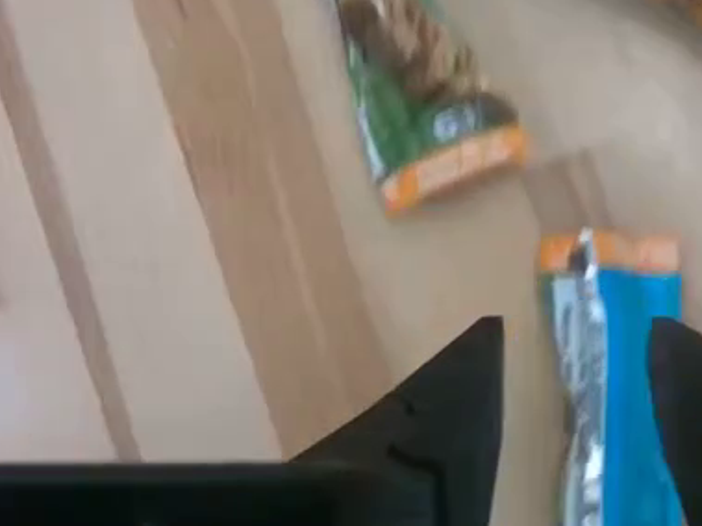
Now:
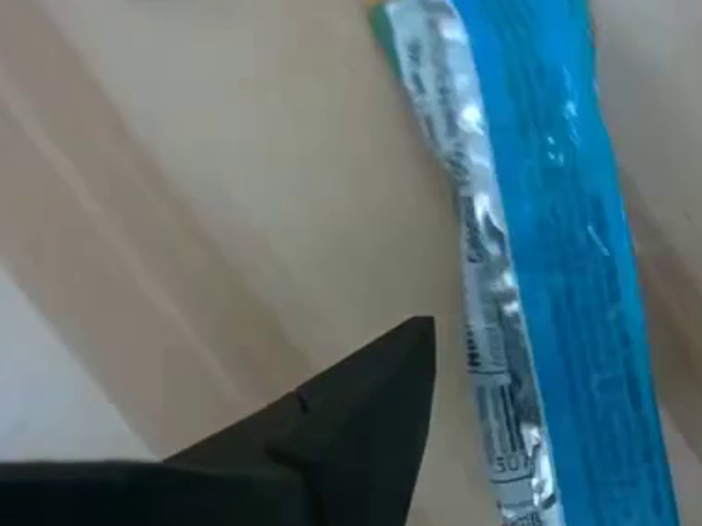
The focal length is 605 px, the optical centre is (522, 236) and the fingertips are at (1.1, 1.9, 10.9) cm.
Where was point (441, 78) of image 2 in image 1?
[582, 338]
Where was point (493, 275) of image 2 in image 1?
[588, 466]
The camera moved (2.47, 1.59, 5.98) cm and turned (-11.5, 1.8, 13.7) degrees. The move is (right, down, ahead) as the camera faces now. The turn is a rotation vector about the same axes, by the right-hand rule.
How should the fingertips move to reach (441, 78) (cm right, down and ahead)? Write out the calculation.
Same point in image 1: (582, 338)
Lens distortion: small
Corrected for the turn = (582, 338) rotated by (11.5, -1.8, -13.7) degrees = (570, 202)
Shift in x = 570 - 441 = 129 px
Pixels from centre = 570 - 522 = 48 px
Depth = (focal length * move right - pixels from centre * move ahead) / shift = (605 * 2.47 - 48 * 5.98) / 129 = (1494.35 - 287.04) / 129 = 1207.31 / 129 = 9.4 cm
Right of the camera = (x - centre x) * depth / focal length = (441 - 522) * 9.4 / 605 = -1.3 cm
Down from the camera = (y - centre y) * depth / focal length = (78 - 236) * 9.4 / 605 = -2.5 cm
Offset = (right, down, depth) - fingertips = (-1.3, -2.5, 9.4) - (1.1, 1.9, 10.9) = (-2.4, -4.4, -1.5) cm
Would closing now pinch that exact spot? no
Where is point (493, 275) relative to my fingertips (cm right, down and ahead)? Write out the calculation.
Same point in image 1: (588, 466)
Lens distortion: small
Corrected for the turn = (588, 466) rotated by (11.5, -1.8, -13.7) degrees = (602, 317)
Shift in x = 602 - 493 = 109 px
Pixels from centre = 602 - 522 = 80 px
Depth = (focal length * move right - pixels from centre * move ahead) / shift = (605 * 2.47 - 80 * 5.98) / 109 = (1494.35 - 478.4) / 109 = 1015.95 / 109 = 9.3 cm
Right of the camera = (x - centre x) * depth / focal length = (493 - 522) * 9.3 / 605 = -0.4 cm
Down from the camera = (y - centre y) * depth / focal length = (275 - 236) * 9.3 / 605 = 0.6 cm
Offset = (right, down, depth) - fingertips = (-0.4, 0.6, 9.3) - (1.1, 1.9, 10.9) = (-1.5, -1.3, -1.6) cm
Would closing now pinch that exact spot? maybe
